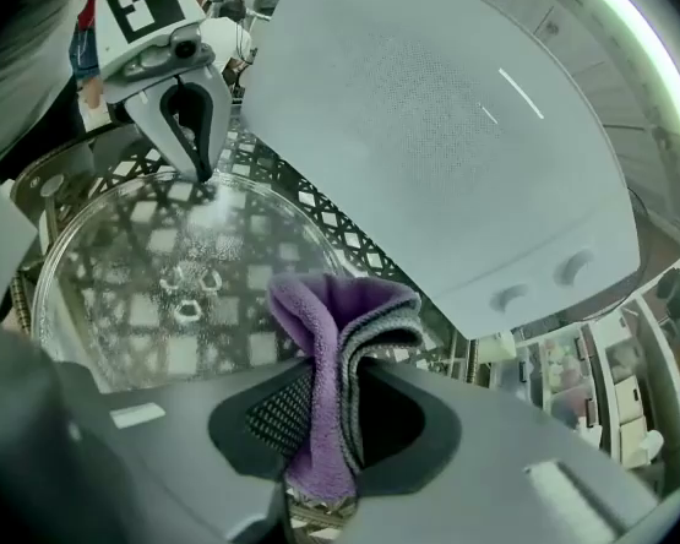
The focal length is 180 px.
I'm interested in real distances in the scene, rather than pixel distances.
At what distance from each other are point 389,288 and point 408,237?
0.10m

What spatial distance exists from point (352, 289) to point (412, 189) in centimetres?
11.5

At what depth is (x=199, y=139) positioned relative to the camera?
0.12 m

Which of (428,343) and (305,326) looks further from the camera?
(428,343)

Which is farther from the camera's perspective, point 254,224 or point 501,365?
point 501,365

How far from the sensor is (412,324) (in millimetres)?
95

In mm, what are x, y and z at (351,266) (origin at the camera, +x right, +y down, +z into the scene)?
(13, -7, 224)

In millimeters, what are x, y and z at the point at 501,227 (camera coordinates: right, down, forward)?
(143, -39, 129)

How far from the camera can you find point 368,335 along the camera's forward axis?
0.297ft

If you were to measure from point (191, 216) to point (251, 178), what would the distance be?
9.0 cm

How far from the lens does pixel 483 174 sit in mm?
115

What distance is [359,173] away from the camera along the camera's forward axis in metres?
0.18

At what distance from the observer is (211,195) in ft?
0.54

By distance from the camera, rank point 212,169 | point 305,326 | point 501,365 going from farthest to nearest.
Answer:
point 501,365
point 212,169
point 305,326

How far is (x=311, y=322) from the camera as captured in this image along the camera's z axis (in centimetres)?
9.8

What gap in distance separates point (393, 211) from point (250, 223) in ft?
0.49

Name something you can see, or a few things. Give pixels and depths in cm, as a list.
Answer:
- cloth (341, 360): 8.7 cm

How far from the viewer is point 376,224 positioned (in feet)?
0.66
